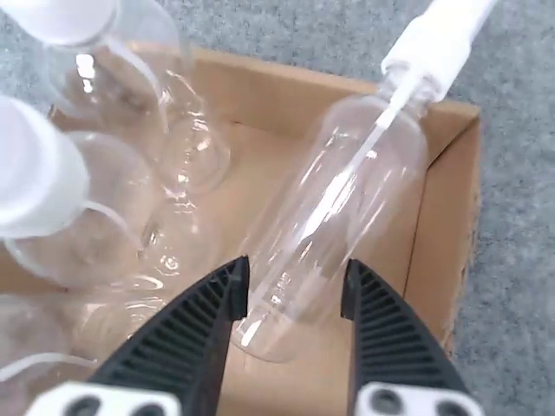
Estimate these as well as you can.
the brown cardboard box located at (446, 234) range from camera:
15 cm
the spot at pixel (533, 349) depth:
17 cm
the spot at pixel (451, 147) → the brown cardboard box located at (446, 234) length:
4 cm
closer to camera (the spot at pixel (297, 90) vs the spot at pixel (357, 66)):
the spot at pixel (297, 90)
